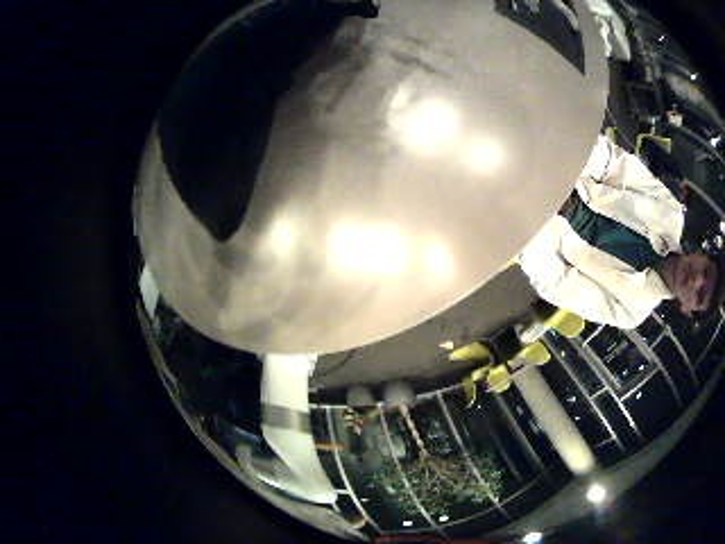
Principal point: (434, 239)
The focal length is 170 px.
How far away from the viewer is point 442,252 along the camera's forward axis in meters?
0.151

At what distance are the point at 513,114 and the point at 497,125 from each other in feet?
0.064

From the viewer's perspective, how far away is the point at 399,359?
5.876 ft

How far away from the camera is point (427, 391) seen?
102.55 inches

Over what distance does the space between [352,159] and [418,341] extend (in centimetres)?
197.1

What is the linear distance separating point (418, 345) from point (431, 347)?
0.783 feet

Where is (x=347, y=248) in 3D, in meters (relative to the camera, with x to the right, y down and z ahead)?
(-0.065, 0.006, 0.117)

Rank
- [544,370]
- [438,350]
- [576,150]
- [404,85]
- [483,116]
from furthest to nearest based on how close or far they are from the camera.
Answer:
[544,370], [438,350], [576,150], [483,116], [404,85]

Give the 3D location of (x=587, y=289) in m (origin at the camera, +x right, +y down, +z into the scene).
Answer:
(0.432, 0.140, 0.364)

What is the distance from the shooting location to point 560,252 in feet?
1.382

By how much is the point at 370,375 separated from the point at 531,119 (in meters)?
2.779

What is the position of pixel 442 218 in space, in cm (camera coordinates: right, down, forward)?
(0.6, -1.7, 13.4)

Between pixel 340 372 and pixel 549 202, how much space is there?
8.610 feet

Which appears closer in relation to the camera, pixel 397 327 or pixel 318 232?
pixel 318 232

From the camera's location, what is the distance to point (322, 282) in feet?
0.404

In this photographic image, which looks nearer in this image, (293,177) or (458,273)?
(293,177)

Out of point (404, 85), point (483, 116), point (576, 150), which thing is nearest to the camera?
point (404, 85)

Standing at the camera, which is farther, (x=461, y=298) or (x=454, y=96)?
(x=461, y=298)

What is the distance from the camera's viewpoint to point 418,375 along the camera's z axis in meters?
2.287

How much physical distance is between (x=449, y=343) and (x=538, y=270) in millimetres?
1955

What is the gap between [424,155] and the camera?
0.344 feet

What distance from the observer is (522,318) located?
8.033 ft

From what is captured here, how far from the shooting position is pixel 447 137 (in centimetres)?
10.3
